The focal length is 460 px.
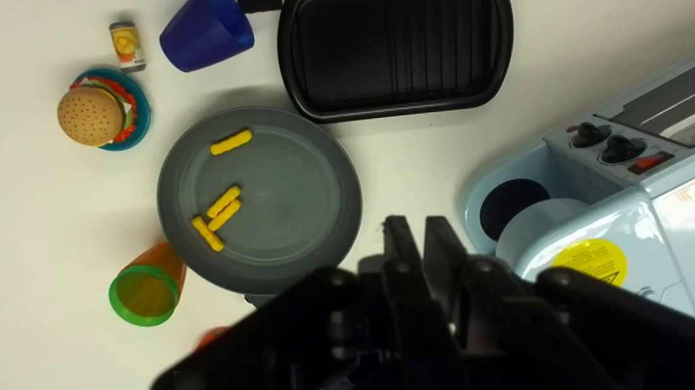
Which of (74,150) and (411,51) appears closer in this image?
(411,51)

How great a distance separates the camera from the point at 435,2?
0.52 meters

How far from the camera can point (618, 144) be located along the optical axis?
1.418ft

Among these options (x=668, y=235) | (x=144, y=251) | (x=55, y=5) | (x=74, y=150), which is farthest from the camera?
(x=144, y=251)

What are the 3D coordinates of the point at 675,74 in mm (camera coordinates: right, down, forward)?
(353, -131, 513)

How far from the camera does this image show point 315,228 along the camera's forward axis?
0.61 m

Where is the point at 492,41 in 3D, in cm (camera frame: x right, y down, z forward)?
(16.1, -17.2, 52.2)

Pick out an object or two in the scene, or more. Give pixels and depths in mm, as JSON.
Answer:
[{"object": "red switch", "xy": [650, 162], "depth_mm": 400}, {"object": "black tray", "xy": [391, 42], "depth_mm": 528}]

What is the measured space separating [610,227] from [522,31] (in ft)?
0.85

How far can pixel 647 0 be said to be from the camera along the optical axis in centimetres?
52.9

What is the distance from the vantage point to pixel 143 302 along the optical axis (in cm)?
56.1

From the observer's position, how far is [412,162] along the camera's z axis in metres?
0.59

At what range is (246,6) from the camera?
51.5 cm

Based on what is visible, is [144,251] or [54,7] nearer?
[54,7]

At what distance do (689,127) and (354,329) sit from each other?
43.1 cm

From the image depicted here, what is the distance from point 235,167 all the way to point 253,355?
50.2 centimetres

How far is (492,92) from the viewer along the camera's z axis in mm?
534

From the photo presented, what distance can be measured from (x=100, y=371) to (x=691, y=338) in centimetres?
78.1
